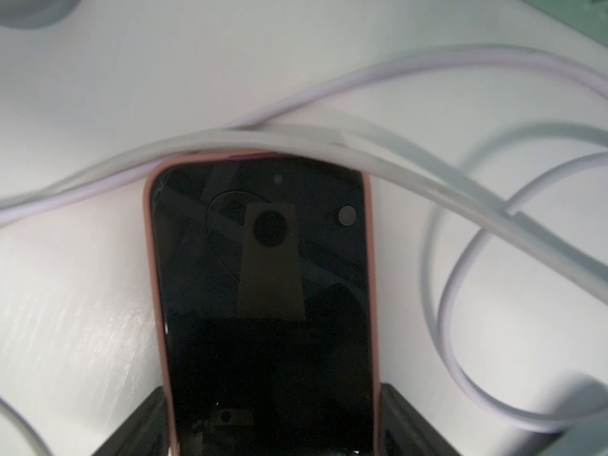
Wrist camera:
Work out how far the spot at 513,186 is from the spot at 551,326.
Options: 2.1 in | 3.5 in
2.1 in
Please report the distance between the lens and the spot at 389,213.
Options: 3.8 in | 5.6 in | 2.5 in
3.8 in
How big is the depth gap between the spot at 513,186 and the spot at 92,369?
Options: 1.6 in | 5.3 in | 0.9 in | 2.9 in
0.9 in
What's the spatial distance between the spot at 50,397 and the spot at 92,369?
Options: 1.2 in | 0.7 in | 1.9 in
0.7 in
